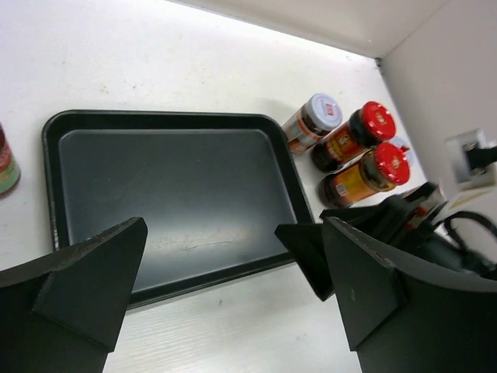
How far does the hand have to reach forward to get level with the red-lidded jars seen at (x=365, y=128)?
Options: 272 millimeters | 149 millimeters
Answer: 272 millimeters
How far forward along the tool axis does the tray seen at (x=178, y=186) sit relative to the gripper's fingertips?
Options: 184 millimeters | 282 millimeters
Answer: 184 millimeters
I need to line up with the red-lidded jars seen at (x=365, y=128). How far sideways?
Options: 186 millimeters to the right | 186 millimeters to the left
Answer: 186 millimeters to the right
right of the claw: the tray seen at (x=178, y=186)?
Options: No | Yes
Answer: No
